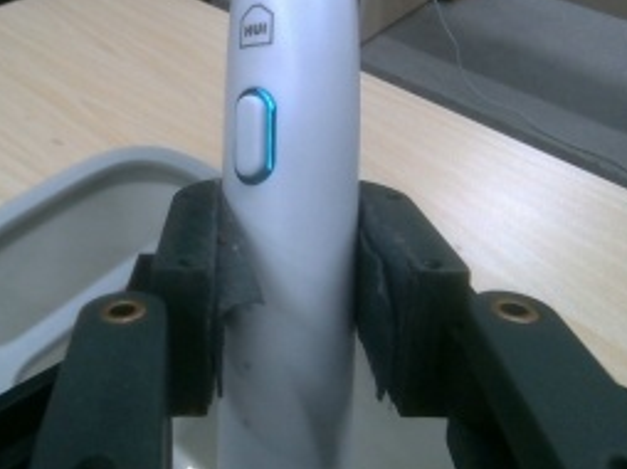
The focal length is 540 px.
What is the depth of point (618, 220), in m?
0.30
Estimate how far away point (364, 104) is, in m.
0.37
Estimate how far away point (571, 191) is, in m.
0.31
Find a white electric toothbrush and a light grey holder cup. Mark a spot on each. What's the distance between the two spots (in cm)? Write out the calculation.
White electric toothbrush: pixel (290, 139), depth ≈ 8.9 cm
Light grey holder cup: pixel (23, 262), depth ≈ 13.4 cm
Gap across the image ≈ 6.8 cm
Depth gap = 13.4 - 8.9 = 4.5 cm
Straight-line distance = sqrt(gap across the image^2 + depth gap^2) = sqrt(6.8^2 + 4.5^2) = 8.2 cm
